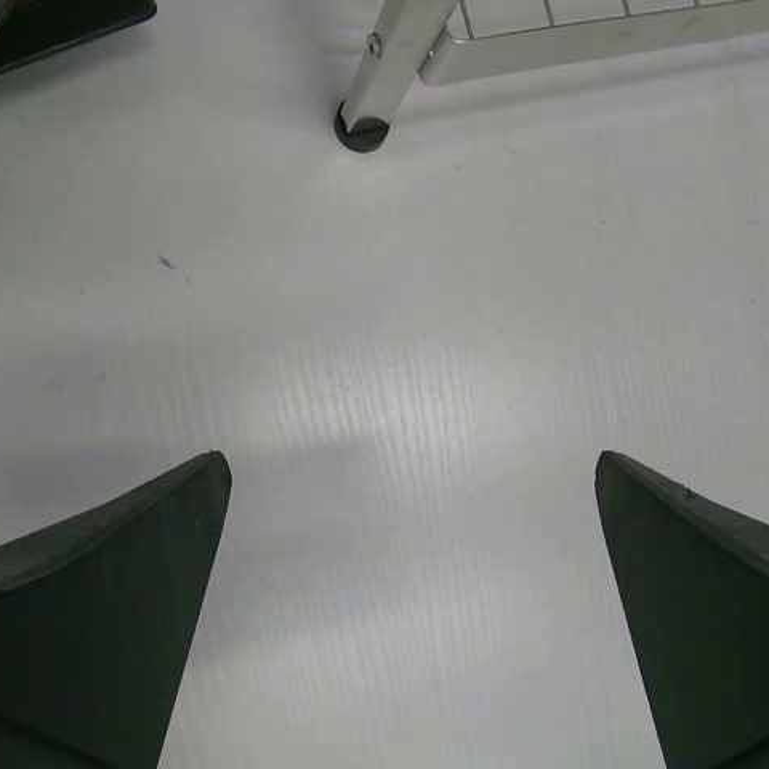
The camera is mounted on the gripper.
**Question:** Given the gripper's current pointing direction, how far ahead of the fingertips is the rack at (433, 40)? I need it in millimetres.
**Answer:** 147 mm

